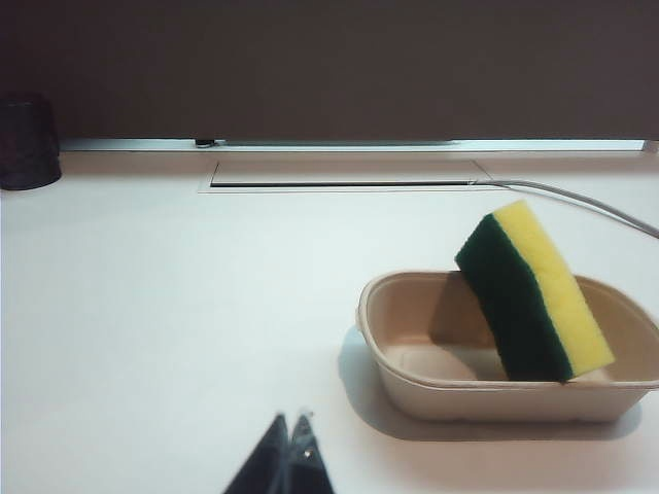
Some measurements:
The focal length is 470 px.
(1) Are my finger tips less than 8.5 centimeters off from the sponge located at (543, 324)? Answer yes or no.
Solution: No
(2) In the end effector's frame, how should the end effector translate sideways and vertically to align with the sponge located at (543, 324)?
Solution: 12.0 centimeters to the right, 8.2 centimeters down
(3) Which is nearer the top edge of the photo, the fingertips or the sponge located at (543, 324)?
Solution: The sponge located at (543, 324)
